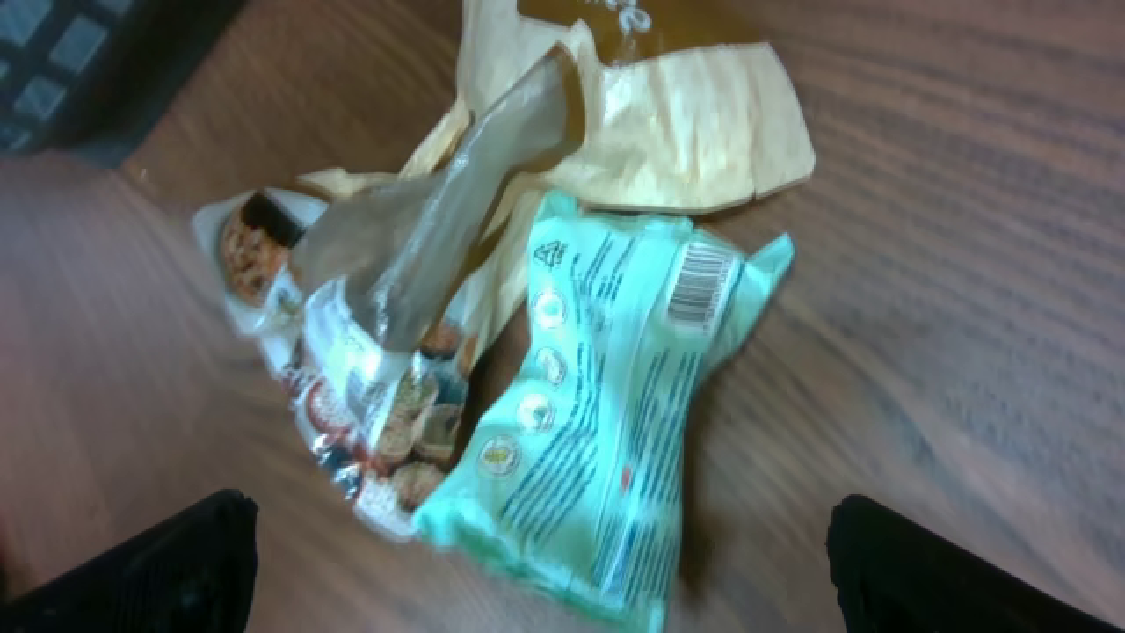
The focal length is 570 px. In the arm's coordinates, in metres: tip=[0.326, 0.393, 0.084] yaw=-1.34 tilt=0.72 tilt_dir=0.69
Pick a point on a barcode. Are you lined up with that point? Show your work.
Barcode: pixel (702, 280)
Going straight down, the gripper lands at: (637, 491)
Gap right in the image ≈ 0.018 m
Gap up in the image ≈ 0.057 m
Image right, in the arm's axes = (cos(yaw), sin(yaw)) = (cos(-1.34), sin(-1.34)) = (0.229, -0.973)
Image up, in the arm's axes = (-sin(yaw), cos(yaw)) = (0.973, 0.229)
Move = gap right * image right + gap up * image up = 0.018 * (0.229, -0.973) + 0.057 * (0.973, 0.229) = (0.060, -0.004) m
New position = tip + move = (0.326, 0.393) + (0.060, -0.004) = (0.386, 0.389) m
Distance to move = sqrt(0.060^2 + (-0.004)^2) = 0.060 m
Lined up (within 0.02 m)? 0.060 >= 0.02, so no
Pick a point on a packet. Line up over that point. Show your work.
Packet: pixel (616, 405)
Going straight down, the gripper lands at: (637, 491)
Gap right in the image ≈ -0.006 m
Gap up in the image ≈ 0.023 m
Image right, in the arm's axes = (cos(yaw), sin(yaw)) = (cos(-1.34), sin(-1.34)) = (0.229, -0.973)
Image up, in the arm's axes = (-sin(yaw), cos(yaw)) = (0.973, 0.229)
Move = gap right * image right + gap up * image up = -0.006 * (0.229, -0.973) + 0.023 * (0.973, 0.229) = (0.021, 0.011) m
New position = tip + move = (0.326, 0.393) + (0.021, 0.011) = (0.347, 0.404) m
Distance to move = sqrt(0.021^2 + 0.011^2) = 0.024 m
Lined up before the move (within 0.02 m)? 0.024 >= 0.02, so no
